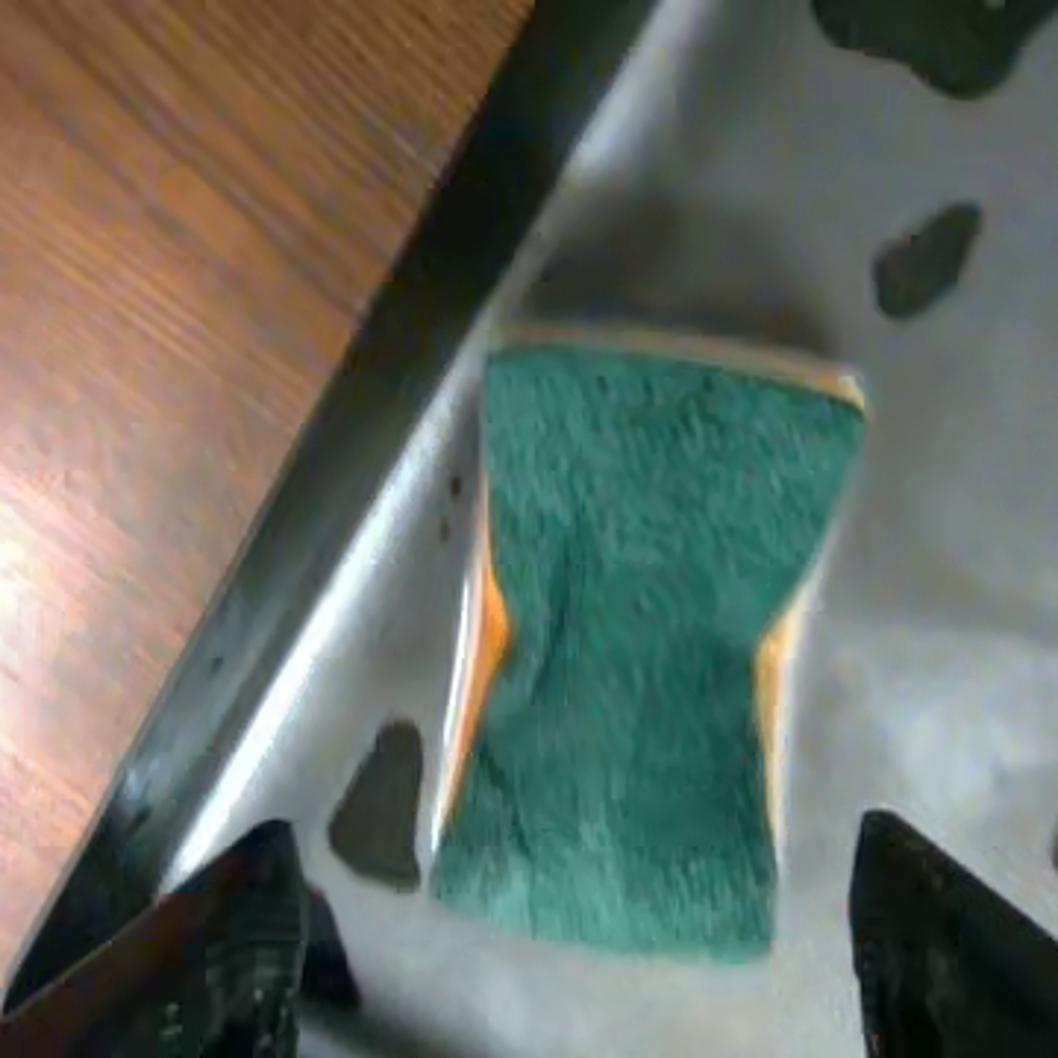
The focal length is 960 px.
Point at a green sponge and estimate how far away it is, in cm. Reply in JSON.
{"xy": [642, 648], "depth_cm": 14.1}
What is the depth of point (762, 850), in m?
0.145
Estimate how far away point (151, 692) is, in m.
0.181
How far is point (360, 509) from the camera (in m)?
0.171
